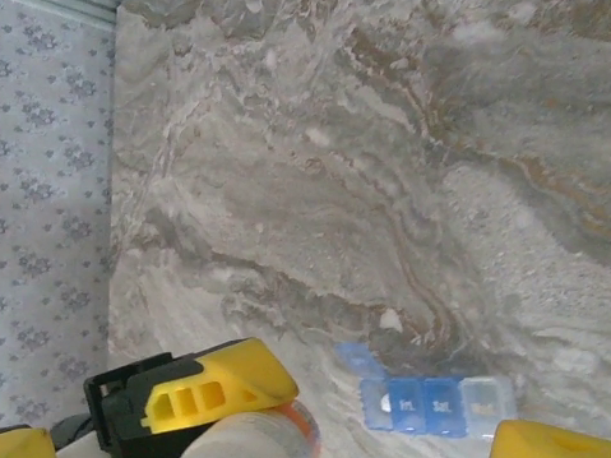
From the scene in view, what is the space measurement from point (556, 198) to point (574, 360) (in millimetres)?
100

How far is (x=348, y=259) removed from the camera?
43.6 cm

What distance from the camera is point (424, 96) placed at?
1.290 ft

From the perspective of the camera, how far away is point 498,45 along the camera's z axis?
1.166ft

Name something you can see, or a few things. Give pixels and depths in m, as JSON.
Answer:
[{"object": "pill box", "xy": [435, 403], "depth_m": 0.347}, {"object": "small white pill", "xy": [385, 403], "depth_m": 0.386}]

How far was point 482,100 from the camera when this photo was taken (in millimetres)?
361

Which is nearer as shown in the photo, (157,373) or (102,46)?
(157,373)

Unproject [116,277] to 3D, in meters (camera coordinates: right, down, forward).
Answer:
(-0.292, 0.075, 0.747)

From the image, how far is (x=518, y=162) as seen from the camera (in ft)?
1.120

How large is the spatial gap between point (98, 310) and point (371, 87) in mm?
617

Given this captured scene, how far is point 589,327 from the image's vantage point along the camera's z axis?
307 millimetres

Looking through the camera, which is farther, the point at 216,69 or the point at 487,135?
the point at 216,69

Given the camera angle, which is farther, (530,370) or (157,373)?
(530,370)

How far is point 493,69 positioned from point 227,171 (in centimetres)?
30.0

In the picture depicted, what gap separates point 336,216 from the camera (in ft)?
1.471

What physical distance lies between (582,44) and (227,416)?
0.986 feet

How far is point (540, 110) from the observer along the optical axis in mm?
334

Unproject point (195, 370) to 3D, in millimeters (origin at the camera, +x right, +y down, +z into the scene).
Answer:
(-44, 57, 194)
